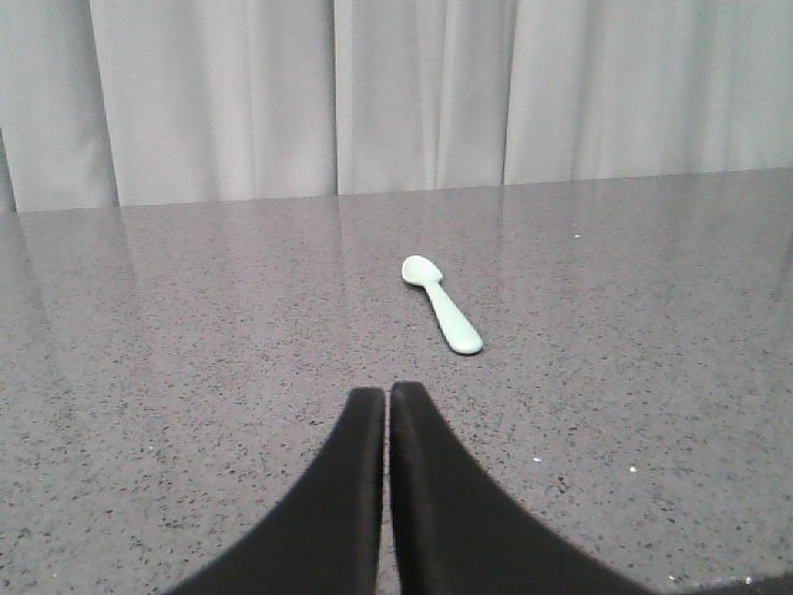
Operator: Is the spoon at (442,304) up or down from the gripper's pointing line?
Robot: down
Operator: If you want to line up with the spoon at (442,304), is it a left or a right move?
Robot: right
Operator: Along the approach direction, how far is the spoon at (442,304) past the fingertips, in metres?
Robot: 0.307
